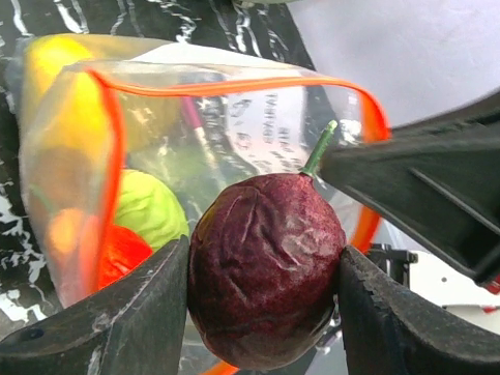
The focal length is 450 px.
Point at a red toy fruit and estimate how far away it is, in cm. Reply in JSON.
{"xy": [268, 237], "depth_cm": 12.6}
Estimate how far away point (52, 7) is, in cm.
37.2
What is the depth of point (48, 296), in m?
0.343
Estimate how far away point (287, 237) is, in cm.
12.6
